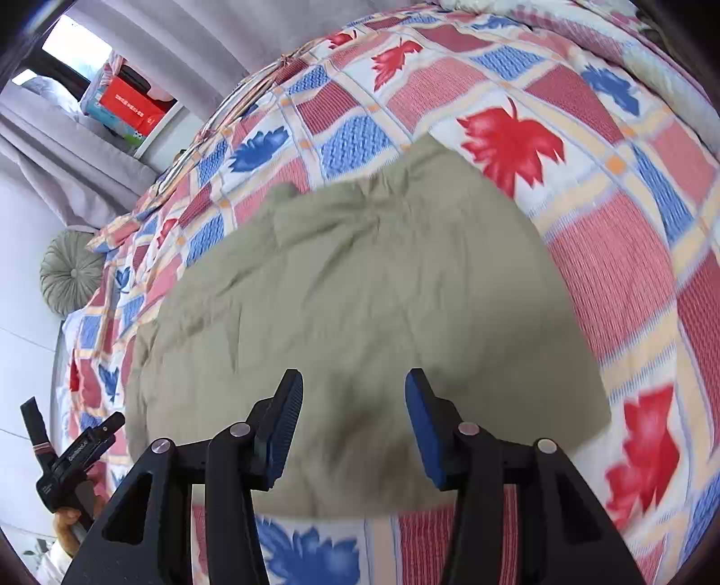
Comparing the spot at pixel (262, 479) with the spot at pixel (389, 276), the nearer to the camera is the spot at pixel (262, 479).
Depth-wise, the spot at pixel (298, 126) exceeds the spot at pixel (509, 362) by 258mm.
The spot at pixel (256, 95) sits 518mm from the camera.
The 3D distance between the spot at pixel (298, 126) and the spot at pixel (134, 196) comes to 912mm.
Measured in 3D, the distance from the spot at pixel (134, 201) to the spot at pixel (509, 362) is 1282mm.
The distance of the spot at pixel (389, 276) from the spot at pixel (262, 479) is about 147mm.
